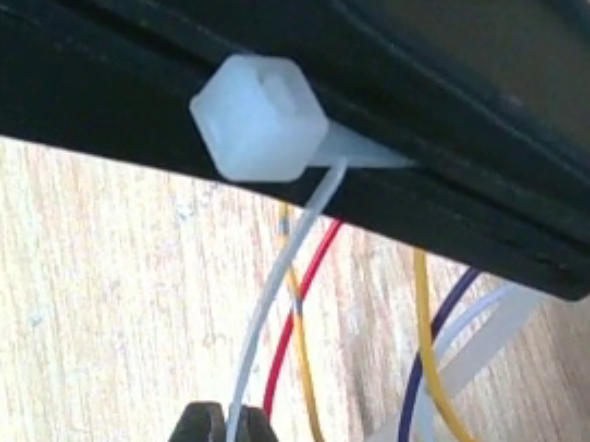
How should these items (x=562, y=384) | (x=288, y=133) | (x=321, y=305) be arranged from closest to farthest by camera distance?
(x=288, y=133) → (x=562, y=384) → (x=321, y=305)

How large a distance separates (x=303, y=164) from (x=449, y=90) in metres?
0.013

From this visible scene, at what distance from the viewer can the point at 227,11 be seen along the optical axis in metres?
0.064

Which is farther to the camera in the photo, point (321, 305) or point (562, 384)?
point (321, 305)

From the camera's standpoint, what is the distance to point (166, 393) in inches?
7.71

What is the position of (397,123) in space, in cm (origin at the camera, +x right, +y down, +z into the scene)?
(0.8, -0.8, 7.1)

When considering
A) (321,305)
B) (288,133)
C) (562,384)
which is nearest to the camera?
(288,133)

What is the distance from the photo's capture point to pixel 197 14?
0.064 metres

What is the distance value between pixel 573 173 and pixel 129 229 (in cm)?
15.2

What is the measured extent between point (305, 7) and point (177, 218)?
14.7cm

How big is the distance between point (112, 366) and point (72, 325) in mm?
17

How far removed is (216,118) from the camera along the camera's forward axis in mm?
66

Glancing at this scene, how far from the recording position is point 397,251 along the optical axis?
7.16 inches

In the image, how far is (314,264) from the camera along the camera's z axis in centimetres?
18.7

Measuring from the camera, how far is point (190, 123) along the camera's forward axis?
0.236 ft

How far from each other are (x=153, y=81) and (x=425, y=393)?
11.8 centimetres

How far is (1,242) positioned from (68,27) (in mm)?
177

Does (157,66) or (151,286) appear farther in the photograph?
(151,286)

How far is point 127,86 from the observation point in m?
0.069

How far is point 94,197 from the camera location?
21.9 cm

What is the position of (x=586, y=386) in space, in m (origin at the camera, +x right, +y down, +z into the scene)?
(0.054, 0.031, 0.159)

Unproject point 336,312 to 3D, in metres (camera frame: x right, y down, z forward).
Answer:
(0.009, 0.020, 0.184)
